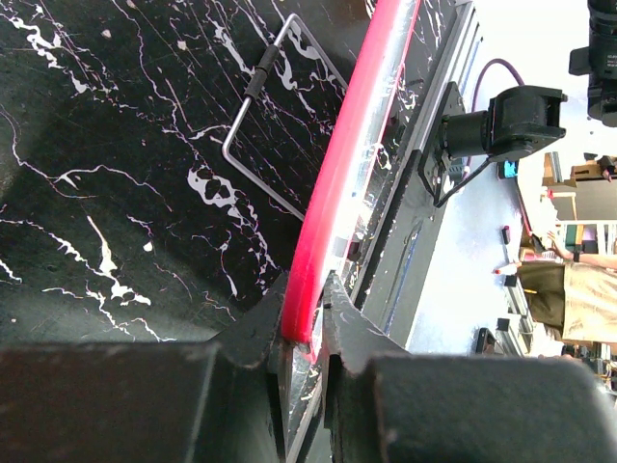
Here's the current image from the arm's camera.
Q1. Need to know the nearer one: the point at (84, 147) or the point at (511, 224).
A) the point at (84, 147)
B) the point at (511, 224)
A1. A) the point at (84, 147)

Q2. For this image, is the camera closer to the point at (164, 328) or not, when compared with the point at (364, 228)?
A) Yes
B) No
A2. A) Yes

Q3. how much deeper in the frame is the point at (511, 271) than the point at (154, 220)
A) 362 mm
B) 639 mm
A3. B) 639 mm

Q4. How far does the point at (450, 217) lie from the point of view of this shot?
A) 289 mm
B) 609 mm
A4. B) 609 mm

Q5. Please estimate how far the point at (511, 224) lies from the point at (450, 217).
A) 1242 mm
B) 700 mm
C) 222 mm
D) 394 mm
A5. D) 394 mm

